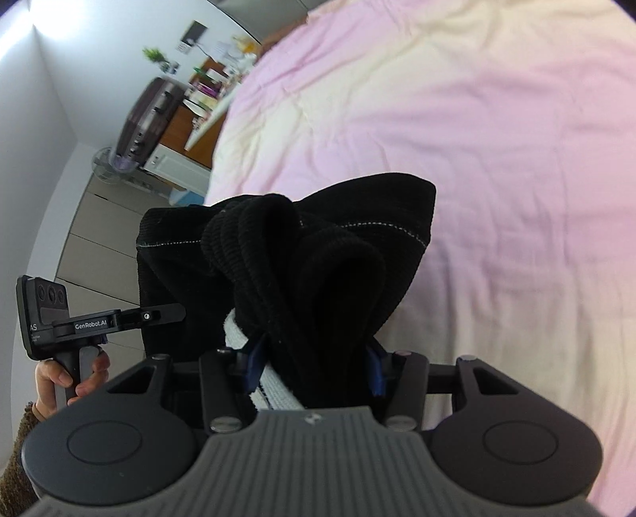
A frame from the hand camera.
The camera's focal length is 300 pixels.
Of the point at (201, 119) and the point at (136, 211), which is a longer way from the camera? the point at (136, 211)
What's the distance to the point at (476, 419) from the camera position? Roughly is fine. 5 cm
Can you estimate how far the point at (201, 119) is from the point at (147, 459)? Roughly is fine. 165 cm
